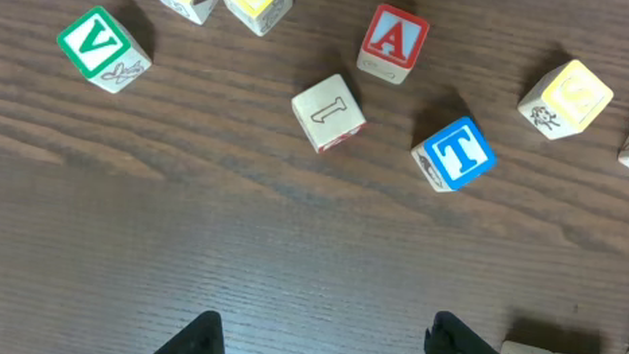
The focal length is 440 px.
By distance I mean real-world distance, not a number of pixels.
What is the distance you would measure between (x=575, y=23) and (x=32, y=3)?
0.329m

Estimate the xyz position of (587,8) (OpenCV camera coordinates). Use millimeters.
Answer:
(168, -104, 265)

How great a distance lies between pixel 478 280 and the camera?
0.841 feet

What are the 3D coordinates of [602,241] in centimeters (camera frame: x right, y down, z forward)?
(17.4, 3.9, 25.8)

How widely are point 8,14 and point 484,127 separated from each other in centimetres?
29.3

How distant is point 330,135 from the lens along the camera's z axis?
23.0cm

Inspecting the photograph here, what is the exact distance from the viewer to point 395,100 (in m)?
0.262

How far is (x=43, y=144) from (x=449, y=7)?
0.841 ft

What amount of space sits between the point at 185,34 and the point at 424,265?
199 millimetres

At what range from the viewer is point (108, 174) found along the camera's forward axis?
26.0 centimetres

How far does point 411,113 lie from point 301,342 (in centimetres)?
15.0

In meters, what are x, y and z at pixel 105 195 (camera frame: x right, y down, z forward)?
(-0.123, 0.011, 0.259)

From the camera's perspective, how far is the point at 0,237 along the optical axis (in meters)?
0.258

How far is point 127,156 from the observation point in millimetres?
260

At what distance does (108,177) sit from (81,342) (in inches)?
3.85

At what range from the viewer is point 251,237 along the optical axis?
258mm

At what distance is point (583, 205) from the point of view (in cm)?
25.9

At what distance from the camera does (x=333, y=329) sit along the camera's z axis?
10.04 inches
